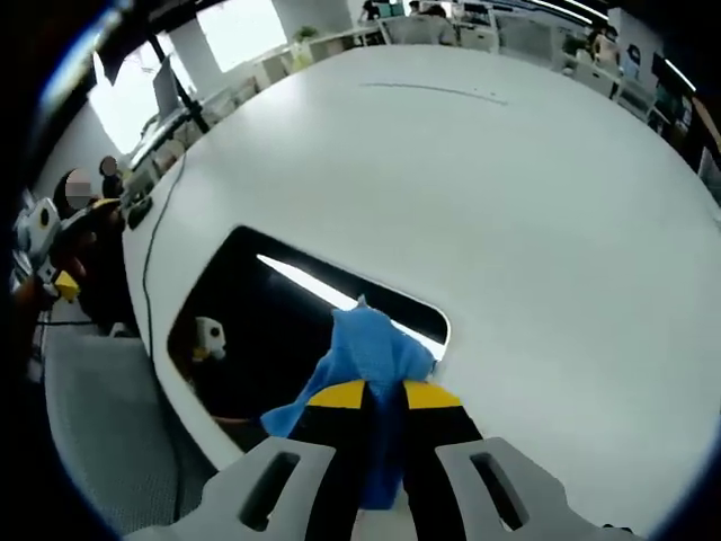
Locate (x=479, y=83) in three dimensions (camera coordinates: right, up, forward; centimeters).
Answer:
(20.7, 37.7, 31.8)

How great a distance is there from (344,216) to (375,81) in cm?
39.2

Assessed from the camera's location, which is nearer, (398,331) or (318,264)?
(398,331)

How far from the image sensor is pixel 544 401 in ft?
0.348

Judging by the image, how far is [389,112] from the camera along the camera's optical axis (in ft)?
0.925

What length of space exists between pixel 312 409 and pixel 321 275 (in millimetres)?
107

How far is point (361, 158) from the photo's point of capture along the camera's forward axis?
23.4 cm

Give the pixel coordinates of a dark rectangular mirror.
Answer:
[276, 327]

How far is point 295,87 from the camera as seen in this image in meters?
0.471

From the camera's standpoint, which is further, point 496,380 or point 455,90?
point 455,90

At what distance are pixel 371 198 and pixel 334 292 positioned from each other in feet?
0.301

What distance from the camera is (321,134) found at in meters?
0.280

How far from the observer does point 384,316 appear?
0.117 meters

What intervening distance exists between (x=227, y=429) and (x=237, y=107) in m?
5.049

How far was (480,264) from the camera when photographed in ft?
0.513

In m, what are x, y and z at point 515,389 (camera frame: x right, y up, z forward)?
(0.087, -0.070, 0.115)

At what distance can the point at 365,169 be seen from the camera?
8.77 inches

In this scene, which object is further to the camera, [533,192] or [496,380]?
[533,192]

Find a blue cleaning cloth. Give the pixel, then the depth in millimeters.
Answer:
[372,358], 105 millimeters
